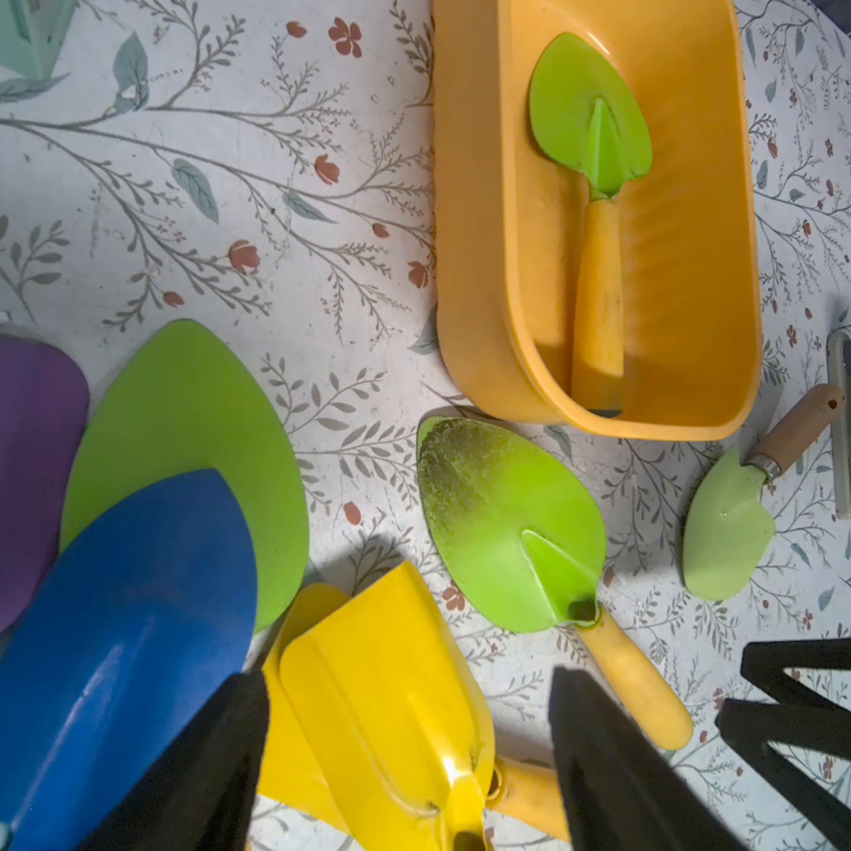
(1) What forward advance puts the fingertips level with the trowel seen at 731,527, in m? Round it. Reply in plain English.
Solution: The forward distance from the fingertips along the gripper's axis to the trowel seen at 731,527 is 0.18 meters.
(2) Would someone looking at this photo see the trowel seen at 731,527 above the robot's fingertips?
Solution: Yes.
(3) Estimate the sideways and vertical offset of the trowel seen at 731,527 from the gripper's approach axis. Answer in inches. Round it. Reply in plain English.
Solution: To center the trowel seen at 731,527 on the tool axis, the gripper moves 8 inches to the right and 4 inches down.
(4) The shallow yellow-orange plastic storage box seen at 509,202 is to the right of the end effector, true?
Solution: yes
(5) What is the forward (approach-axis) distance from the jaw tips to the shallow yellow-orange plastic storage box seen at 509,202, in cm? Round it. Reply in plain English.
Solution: Along the gripper's pointing direction, the shallow yellow-orange plastic storage box seen at 509,202 lies ahead of the fingertips by 11 centimeters.
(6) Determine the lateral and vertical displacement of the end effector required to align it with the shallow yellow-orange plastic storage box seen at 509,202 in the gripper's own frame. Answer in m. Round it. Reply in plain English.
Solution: The in-plane displacement from the gripper axis to the shallow yellow-orange plastic storage box seen at 509,202 amounts to 0.04 meters to the right and 0.08 meters up.
